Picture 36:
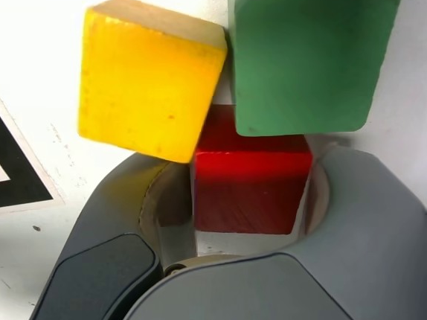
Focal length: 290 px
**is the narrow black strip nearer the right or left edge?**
left

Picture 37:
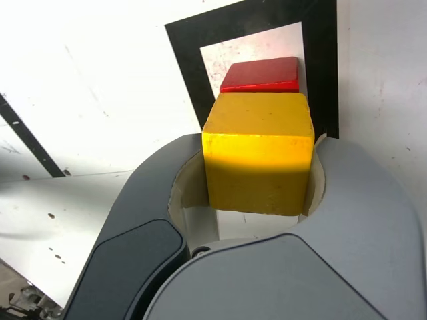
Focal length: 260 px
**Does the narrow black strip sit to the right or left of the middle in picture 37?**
left

